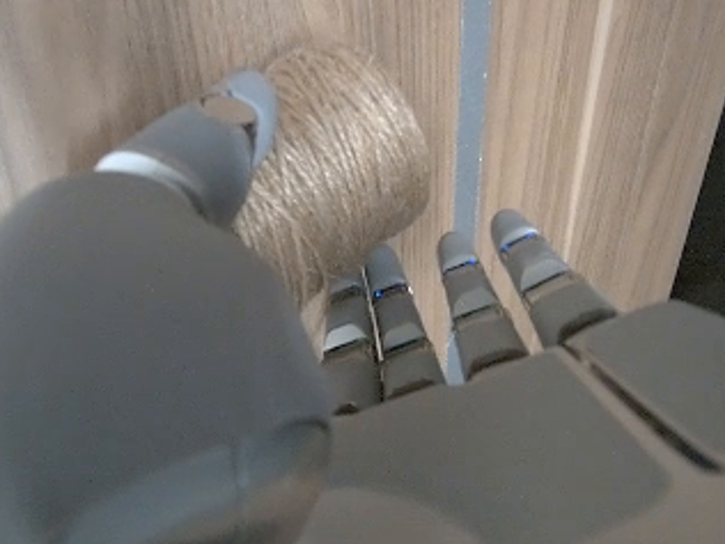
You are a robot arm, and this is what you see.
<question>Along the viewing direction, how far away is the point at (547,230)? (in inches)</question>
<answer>About 13 in from the camera.</answer>
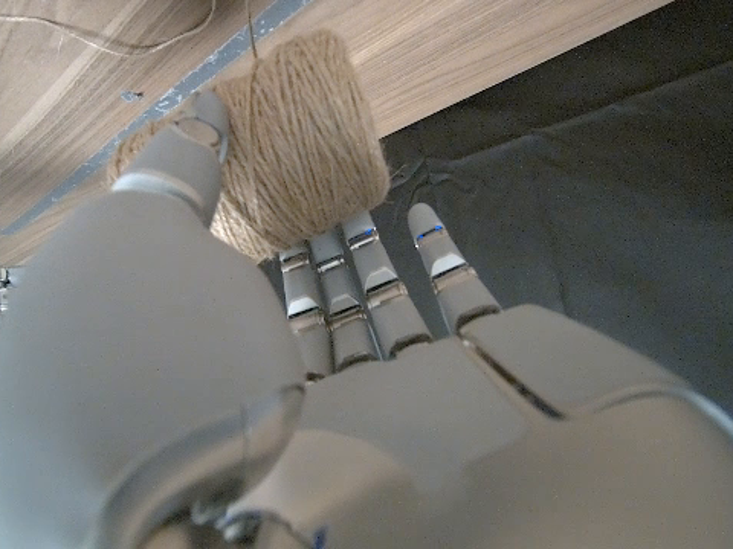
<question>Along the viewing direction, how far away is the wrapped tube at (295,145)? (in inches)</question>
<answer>About 5 in from the camera.</answer>
